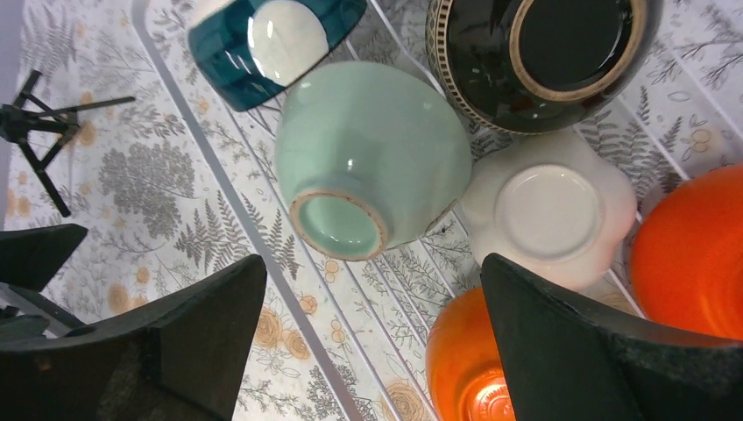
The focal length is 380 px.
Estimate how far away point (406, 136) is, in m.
0.19
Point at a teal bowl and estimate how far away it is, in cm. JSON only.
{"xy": [375, 158], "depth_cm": 18.6}
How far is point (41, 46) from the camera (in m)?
0.48
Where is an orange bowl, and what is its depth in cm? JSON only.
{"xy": [687, 249], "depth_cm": 17.8}
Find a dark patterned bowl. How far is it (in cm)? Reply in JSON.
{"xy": [534, 60], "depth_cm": 15.9}
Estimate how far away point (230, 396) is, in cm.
11.4
